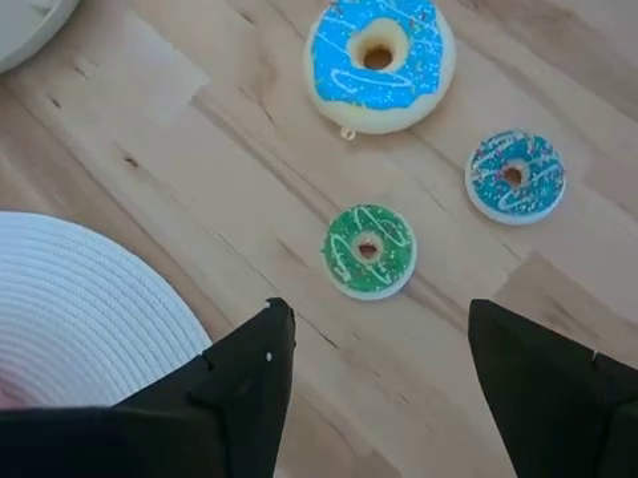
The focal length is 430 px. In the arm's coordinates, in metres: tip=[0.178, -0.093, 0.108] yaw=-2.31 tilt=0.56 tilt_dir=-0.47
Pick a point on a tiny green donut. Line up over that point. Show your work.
Tiny green donut: at (371, 243)
Going straight down, the gripper lands at: (399, 320)
Gap right in the image ≈ -0.013 m
Gap up in the image ≈ 0.040 m
Image right, in the arm's axes = (cos(yaw), sin(yaw)) = (cos(-2.31), sin(-2.31)) = (-0.674, -0.739)
Image up, in the arm's axes = (-sin(yaw), cos(yaw)) = (0.739, -0.674)
Move = gap right × image right + gap up × image up = -0.013 × (-0.674, -0.739) + 0.040 × (0.739, -0.674) = (0.038, -0.017) m
New position = tip + move = (0.178, -0.093) + (0.038, -0.017) = (0.216, -0.110) m
Length of the move = √(0.038² + (-0.017)²) = 0.042 m
Lined up to begin with (within 0.02 m)? 0.042 ≥ 0.02, so no
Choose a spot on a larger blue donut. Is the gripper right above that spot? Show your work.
Larger blue donut: at (371, 88)
Going straight down, the gripper lands at: (399, 320)
Gap right in the image ≈ -0.009 m
Gap up in the image ≈ 0.117 m
Image right, in the arm's axes = (cos(yaw), sin(yaw)) = (cos(-2.31), sin(-2.31)) = (-0.674, -0.739)
Image up, in the arm's axes = (-sin(yaw), cos(yaw)) = (0.739, -0.674)
Move = gap right × image right + gap up × image up = -0.009 × (-0.674, -0.739) + 0.117 × (0.739, -0.674) = (0.093, -0.072) m
New position = tip + move = (0.178, -0.093) + (0.093, -0.072) = (0.271, -0.165) m
Length of the move = √(0.093² + (-0.072)²) = 0.118 m
Lined up (within 0.02 m)? 0.118 ≥ 0.02, so no
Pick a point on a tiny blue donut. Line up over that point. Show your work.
Tiny blue donut: at (516, 181)
Going straight down, the gripper lands at: (399, 320)
Gap right in the image ≈ 0.062 m
Gap up in the image ≈ 0.070 m
Image right, in the arm's axes = (cos(yaw), sin(yaw)) = (cos(-2.31), sin(-2.31)) = (-0.674, -0.739)
Image up, in the arm's axes = (-sin(yaw), cos(yaw)) = (0.739, -0.674)
Move = gap right × image right + gap up × image up = 0.062 × (-0.674, -0.739) + 0.070 × (0.739, -0.674) = (0.010, -0.093) m
New position = tip + move = (0.178, -0.093) + (0.010, -0.093) = (0.188, -0.186) m
Length of the move = √(0.010² + (-0.093)²) = 0.094 m
Lined up to begin with (within 0.02 m)? 0.094 ≥ 0.02, so no
